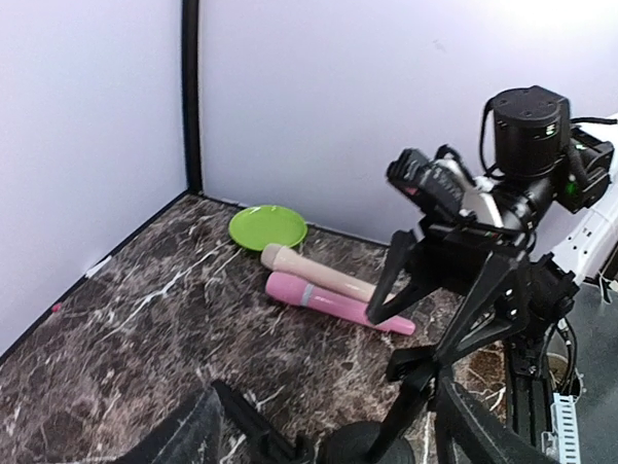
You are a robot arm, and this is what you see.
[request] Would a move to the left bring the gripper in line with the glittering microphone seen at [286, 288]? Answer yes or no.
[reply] Yes
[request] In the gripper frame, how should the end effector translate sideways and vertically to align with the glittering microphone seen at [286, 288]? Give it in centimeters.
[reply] 5.7 centimeters to the left; 22.4 centimeters down
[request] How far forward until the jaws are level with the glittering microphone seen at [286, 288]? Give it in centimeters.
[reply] Approximately 37.8 centimeters
